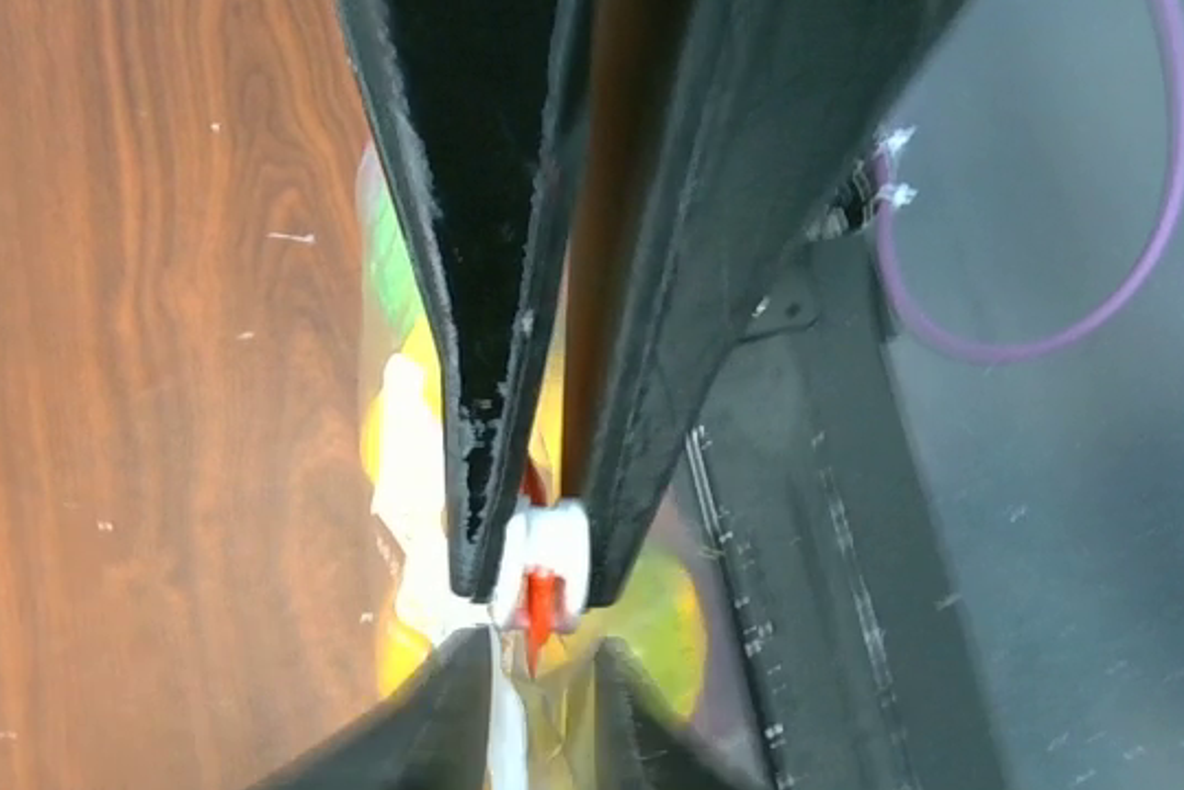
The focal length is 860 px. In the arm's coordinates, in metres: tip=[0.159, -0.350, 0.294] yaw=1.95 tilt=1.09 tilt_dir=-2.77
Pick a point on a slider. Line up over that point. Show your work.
Slider: at (547, 565)
Going straight down, the gripper lands at: (539, 650)
Gap right in the picture ~ 0.002 m
Gap up in the picture ~ 0.005 m
Picture right, in the arm's axes = (cos(yaw), sin(yaw)) = (cos(1.95), sin(1.95)) = (-0.370, 0.929)
Picture up, in the arm's axes = (-sin(yaw), cos(yaw)) = (-0.929, -0.370)
Move = gap right * picture right + gap up * picture up = 0.002 * (-0.370, 0.929) + 0.005 * (-0.929, -0.370) = (-0.005, 0.000) m
Goal = tip + move = (0.159, -0.350) + (-0.005, 0.000) = (0.154, -0.350) m
Distance to move = sqrt((-0.005)**2 + 0.000**2) = 0.005 m
Lined up already (within 0.02 m)? 0.005 < 0.02, so yes
